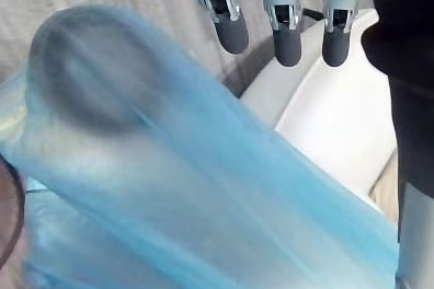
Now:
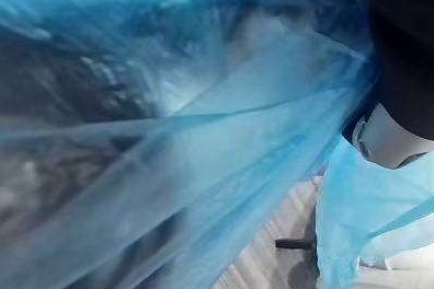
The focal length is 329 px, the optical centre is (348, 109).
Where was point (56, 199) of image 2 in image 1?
out of view
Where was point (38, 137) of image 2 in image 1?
out of view
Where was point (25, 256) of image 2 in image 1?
out of view
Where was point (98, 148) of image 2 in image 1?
out of view
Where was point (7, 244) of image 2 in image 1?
out of view
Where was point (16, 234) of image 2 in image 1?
out of view
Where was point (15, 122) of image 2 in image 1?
out of view
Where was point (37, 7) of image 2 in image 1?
out of view
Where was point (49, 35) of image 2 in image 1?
out of view
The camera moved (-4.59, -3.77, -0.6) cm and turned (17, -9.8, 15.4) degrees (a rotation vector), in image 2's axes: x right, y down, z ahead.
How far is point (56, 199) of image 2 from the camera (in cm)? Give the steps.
In image 1: out of view, so can't triangulate
Depth by eye ≈ 10.5 cm
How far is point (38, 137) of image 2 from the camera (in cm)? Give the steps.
In image 1: out of view, so can't triangulate
Depth by eye ≈ 10.7 cm
